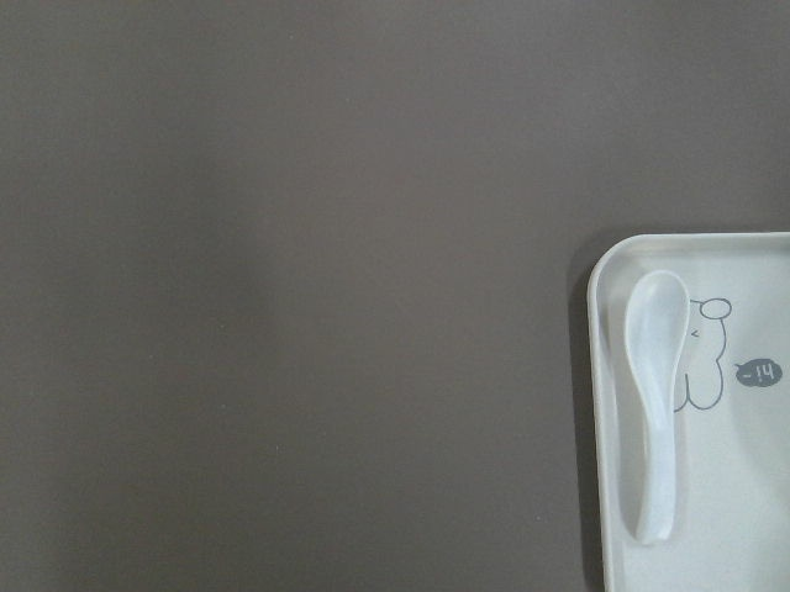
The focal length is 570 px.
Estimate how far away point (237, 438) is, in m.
0.298
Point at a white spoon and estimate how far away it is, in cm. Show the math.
Location: (657, 308)
Edges: (645, 543), (659, 271)
Span in pixels = √((659 - 645)² + (543 - 271)²) = 272 px
Actual span ≈ 14.5 cm
Depth = focal length · actual span / span in pixels = 570 · 14.5 / 272 = 30.4 cm
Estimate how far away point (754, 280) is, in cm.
33.2
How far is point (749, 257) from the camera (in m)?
0.333
